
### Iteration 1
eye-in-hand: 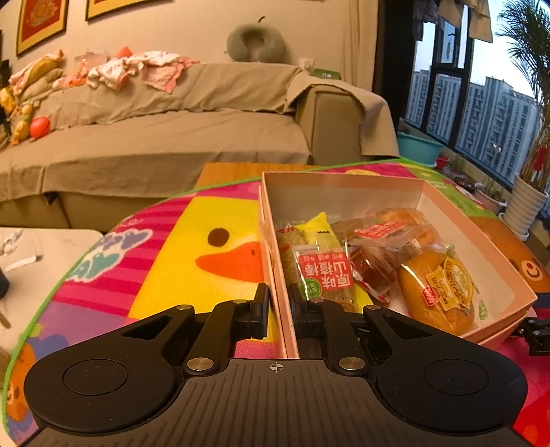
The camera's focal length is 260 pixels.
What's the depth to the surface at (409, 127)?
122.9 inches
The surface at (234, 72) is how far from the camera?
45.7 inches
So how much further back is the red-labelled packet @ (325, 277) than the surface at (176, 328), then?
3.8 inches
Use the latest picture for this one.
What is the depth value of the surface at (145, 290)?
7.3 inches

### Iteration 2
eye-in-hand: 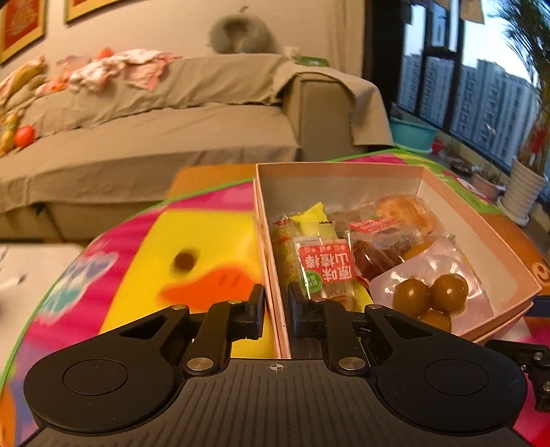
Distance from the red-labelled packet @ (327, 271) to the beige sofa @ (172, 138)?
31.1 inches
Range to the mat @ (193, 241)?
9.5 inches
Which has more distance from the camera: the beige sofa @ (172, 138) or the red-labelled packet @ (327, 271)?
The beige sofa
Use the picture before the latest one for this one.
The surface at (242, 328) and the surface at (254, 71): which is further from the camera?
The surface at (254, 71)
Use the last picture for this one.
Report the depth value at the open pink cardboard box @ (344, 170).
9.0 inches
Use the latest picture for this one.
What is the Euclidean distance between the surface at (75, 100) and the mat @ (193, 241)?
60.8 inches
